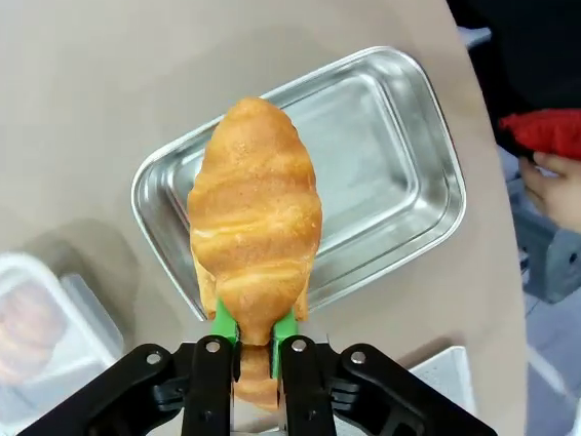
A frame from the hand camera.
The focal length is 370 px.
[request] I'm wondering whether the golden croissant-shaped bread is less wide than 2 cm. (yes/no)
[reply] no
[request] Depth-wise, which is further back, the golden croissant-shaped bread or the small steel tray?
[reply] the small steel tray
[request] How long would a straight line from the golden croissant-shaped bread located at (255, 215) to the small steel tray located at (387, 149) be?
[reply] 16.5 cm
